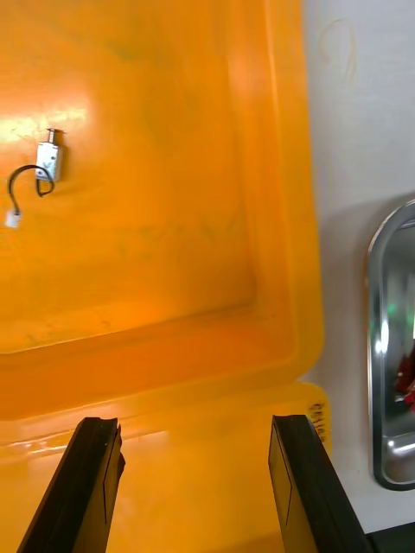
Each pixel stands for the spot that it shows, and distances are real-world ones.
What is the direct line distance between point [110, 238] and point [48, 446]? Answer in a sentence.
The vector from point [110, 238] to point [48, 446] has a length of 126 mm.
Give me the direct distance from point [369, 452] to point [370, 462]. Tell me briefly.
Straight-line distance, point [369, 452] to point [370, 462]: 11 mm.
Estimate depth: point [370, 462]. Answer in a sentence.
The distance from the camera to point [370, 462] comes out to 278 mm.
